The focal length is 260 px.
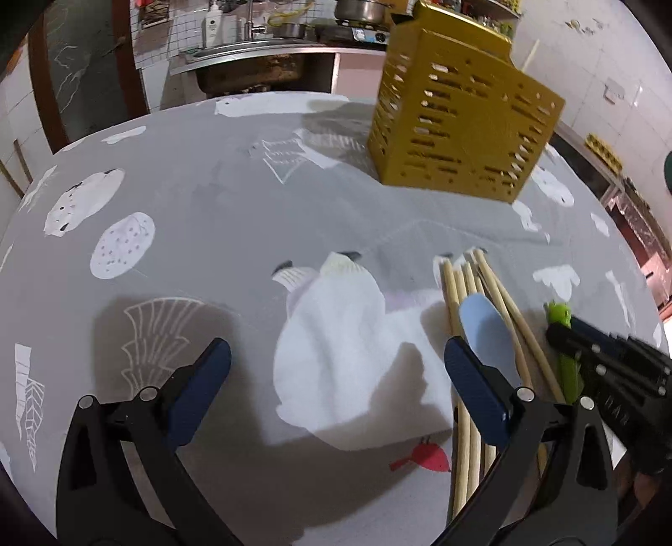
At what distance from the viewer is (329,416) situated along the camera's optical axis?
0.339ft

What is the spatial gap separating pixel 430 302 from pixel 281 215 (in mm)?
110

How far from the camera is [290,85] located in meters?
0.907

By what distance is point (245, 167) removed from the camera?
194 mm

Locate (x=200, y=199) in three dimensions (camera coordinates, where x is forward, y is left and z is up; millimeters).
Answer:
(169, 100, 50)

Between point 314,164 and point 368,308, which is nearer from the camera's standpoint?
point 368,308

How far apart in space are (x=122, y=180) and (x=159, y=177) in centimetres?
5.0

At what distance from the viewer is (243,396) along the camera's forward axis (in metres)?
0.104

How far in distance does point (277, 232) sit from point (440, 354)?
12.1cm

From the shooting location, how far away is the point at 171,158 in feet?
0.651

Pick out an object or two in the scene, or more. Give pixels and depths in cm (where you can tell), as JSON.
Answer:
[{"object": "sink counter", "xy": [252, 46]}, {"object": "wooden chopstick", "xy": [532, 51]}, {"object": "grey patterned cloth", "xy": [210, 202], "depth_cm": 16.9}, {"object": "yellow slotted utensil holder", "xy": [462, 122], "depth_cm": 15.5}, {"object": "light blue spoon", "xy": [487, 332], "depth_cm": 11.5}]

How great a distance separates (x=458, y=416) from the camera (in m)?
0.106

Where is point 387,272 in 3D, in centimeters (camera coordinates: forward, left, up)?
(15.3, -3.1, -0.3)

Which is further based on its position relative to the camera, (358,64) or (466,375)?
(358,64)

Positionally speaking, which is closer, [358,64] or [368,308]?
[368,308]

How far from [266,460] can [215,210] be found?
0.512 ft

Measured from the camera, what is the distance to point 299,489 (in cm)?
8.1

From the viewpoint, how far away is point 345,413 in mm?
105
